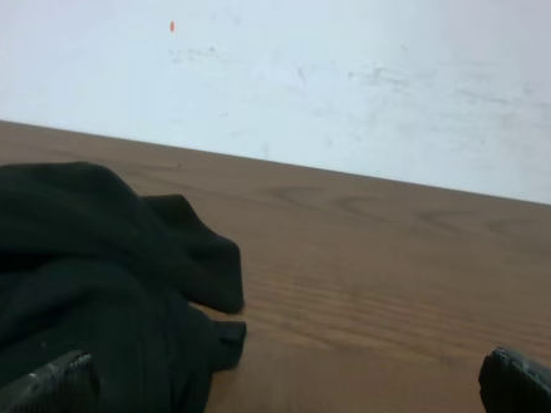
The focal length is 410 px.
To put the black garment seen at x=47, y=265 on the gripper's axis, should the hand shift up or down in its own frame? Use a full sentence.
For pointing at the black garment seen at x=47, y=265, the required vertical shift in the gripper's own frame is down.
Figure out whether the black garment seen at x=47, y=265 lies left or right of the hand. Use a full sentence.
Horizontally, the black garment seen at x=47, y=265 is offset from the gripper to the left.
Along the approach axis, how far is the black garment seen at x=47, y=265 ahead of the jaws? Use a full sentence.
The along-axis distance from the fingertips to the black garment seen at x=47, y=265 works out to 0.175m.
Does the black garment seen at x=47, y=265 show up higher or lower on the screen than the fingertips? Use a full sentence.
The black garment seen at x=47, y=265 is higher in the picture.
